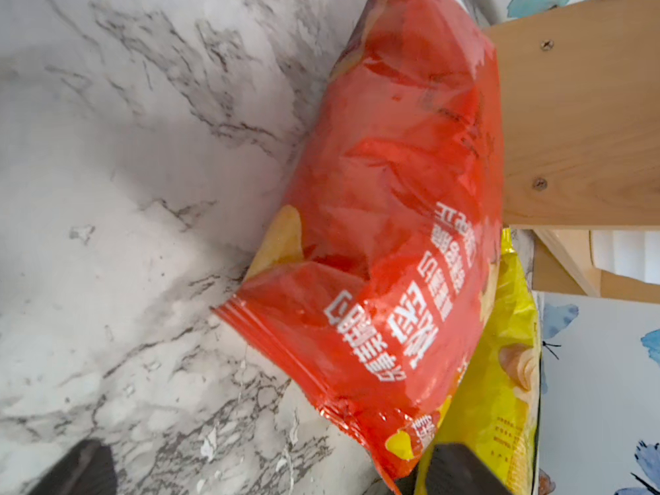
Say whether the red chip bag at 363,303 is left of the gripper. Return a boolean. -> false
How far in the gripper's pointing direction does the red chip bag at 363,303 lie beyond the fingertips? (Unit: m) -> 0.042 m
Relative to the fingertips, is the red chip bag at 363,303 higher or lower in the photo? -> higher
